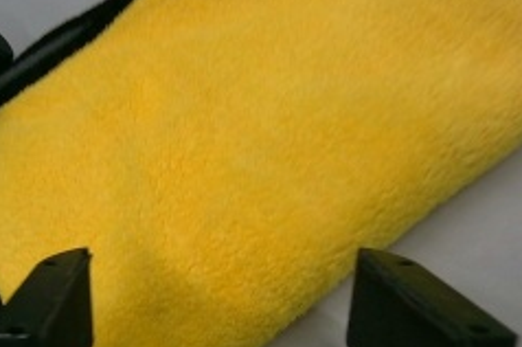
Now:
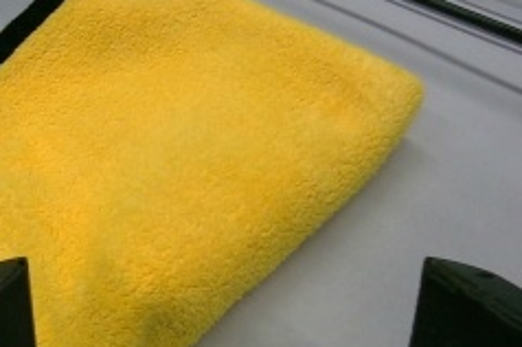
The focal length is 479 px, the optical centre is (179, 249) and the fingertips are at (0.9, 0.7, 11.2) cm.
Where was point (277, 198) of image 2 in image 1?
[402, 157]
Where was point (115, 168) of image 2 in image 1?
[224, 115]
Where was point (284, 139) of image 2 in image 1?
[418, 89]
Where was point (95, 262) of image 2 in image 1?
[198, 219]
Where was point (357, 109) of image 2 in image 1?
[521, 52]
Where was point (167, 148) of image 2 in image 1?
[282, 102]
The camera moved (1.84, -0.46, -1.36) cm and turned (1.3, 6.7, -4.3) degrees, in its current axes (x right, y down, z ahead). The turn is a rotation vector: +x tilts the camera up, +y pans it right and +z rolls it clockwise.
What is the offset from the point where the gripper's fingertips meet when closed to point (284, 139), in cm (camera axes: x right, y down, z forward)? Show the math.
Same point in image 1: (418, 89)
Lens distortion: small
Without the rotation = (418, 89) rotated by (-1.3, -6.7, 4.3) degrees = (360, 124)
Parallax in x = 360 - 284 = 76 px
Pixels from centre = 360 - 179 = 181 px
Depth = (focal length * move right - pixels from centre * move ahead) / parallax = (479 * 1.84 - 181 * (-1.36)) / 76 = (881.36 - (-246.16)) / 76 = 1127.52 / 76 = 14.8 cm
Right of the camera = (x - centre x) * depth / focal length = (284 - 179) * 14.8 / 479 = 3.2 cm
Down from the camera = (y - centre y) * depth / focal length = (139 - 249) * 14.8 / 479 = -3.4 cm
Offset = (right, down, depth) - fingertips = (3.2, -3.4, 14.8) - (0.9, 0.7, 11.2) = (2.3, -4.1, 3.6) cm
Is that point where the fingertips would close? no
